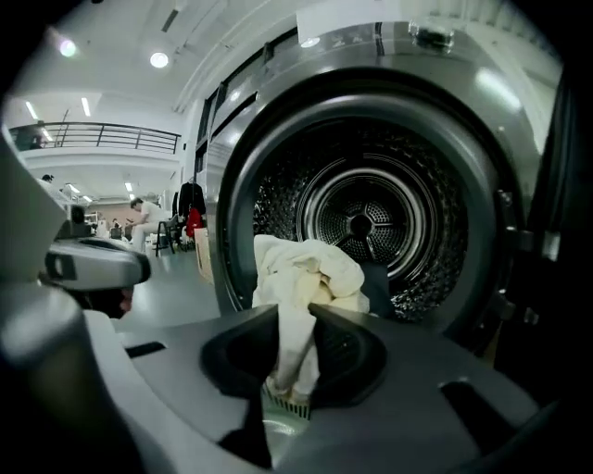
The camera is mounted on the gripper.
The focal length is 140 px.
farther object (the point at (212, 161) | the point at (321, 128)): the point at (212, 161)
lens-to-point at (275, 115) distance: 17.5 centimetres
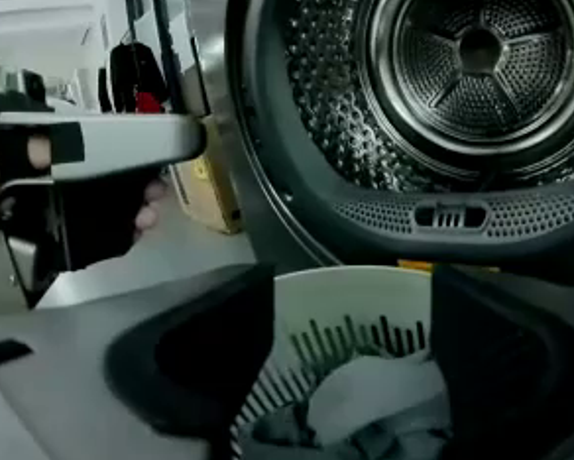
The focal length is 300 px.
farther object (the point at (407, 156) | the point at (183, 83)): the point at (183, 83)
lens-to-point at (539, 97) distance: 42.6 centimetres
